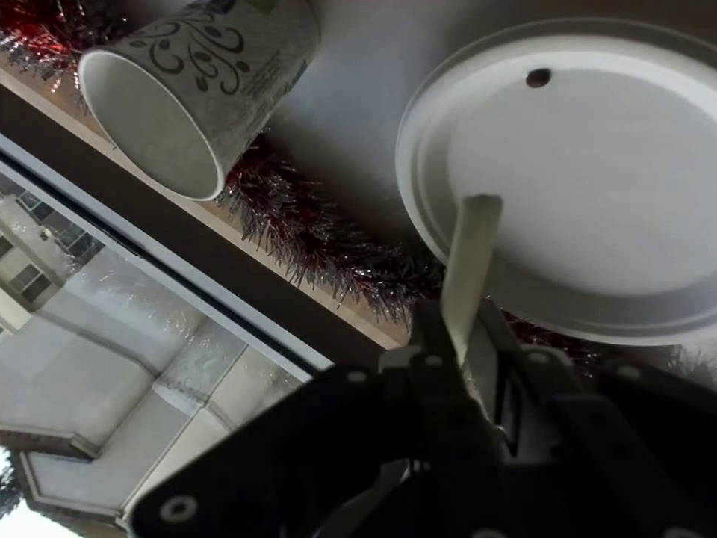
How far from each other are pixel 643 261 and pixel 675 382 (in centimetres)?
23.5

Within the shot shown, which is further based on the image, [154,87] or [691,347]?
[691,347]

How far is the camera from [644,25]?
0.719 ft

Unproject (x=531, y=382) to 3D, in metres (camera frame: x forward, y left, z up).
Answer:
(0.118, -0.037, -0.024)

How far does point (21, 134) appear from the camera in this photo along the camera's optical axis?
1.848ft

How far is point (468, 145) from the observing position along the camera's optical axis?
0.326 metres

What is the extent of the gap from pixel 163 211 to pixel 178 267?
0.059 meters

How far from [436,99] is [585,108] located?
75 millimetres

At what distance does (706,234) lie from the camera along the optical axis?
0.954ft

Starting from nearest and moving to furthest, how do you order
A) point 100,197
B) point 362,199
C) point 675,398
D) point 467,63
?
point 675,398 < point 467,63 < point 362,199 < point 100,197

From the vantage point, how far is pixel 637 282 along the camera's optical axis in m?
0.341

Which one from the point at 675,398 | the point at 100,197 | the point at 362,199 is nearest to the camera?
the point at 675,398

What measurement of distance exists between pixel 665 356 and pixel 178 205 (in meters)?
0.449

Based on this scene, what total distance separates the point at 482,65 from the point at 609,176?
0.094 m

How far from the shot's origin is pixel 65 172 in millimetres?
554

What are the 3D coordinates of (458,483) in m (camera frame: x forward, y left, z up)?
(0.080, -0.015, -0.031)

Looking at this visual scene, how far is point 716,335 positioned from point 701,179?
0.328 ft

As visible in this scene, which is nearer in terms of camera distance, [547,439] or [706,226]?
[547,439]

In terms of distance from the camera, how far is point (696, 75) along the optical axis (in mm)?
215

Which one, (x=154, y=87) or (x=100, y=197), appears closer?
(x=154, y=87)

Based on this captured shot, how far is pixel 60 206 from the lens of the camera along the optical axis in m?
0.596

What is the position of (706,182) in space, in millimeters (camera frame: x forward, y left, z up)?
(269, -170, 42)

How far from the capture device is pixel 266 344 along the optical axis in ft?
1.910
